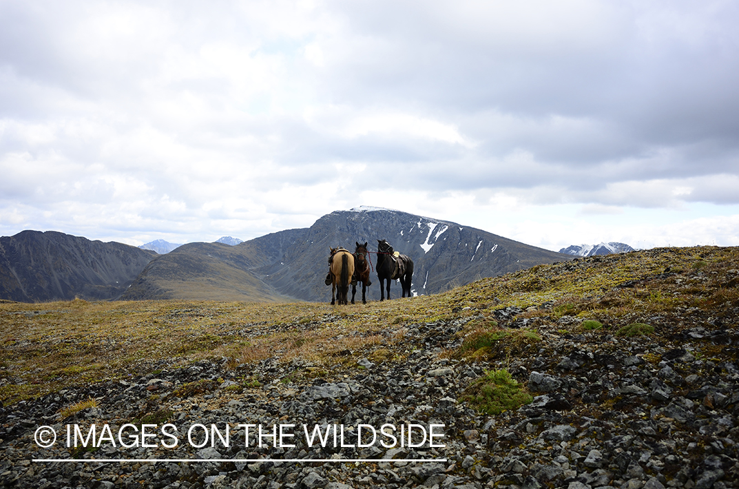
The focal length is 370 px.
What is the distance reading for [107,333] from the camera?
69.0ft

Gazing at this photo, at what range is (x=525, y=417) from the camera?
253 inches

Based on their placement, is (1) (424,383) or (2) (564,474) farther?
(1) (424,383)

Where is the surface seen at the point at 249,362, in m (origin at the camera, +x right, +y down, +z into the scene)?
(-3.80, 3.76, 11.52)

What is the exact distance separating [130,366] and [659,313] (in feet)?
53.9

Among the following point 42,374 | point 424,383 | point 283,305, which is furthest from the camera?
point 283,305

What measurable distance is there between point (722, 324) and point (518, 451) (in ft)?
18.2

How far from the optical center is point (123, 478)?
6139 mm

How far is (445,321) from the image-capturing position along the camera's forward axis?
13014 millimetres

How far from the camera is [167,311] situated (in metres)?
30.1

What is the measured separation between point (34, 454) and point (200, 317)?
19737 mm

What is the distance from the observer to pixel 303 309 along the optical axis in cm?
2805

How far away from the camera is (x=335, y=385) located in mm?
8567

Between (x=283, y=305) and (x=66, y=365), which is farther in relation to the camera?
(x=283, y=305)

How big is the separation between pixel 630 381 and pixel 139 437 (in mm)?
9481

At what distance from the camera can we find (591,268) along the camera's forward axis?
1801 centimetres

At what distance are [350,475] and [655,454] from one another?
425 cm

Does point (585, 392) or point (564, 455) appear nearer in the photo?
point (564, 455)

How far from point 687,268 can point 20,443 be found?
64.7 feet

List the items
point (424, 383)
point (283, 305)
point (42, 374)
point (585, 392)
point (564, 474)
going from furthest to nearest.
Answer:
point (283, 305) > point (42, 374) > point (424, 383) > point (585, 392) > point (564, 474)

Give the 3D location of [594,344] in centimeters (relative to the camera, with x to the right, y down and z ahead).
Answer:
(501, 225, 814)

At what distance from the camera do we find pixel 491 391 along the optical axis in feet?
24.0

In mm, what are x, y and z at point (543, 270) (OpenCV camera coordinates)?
(9782, 1493, 20551)
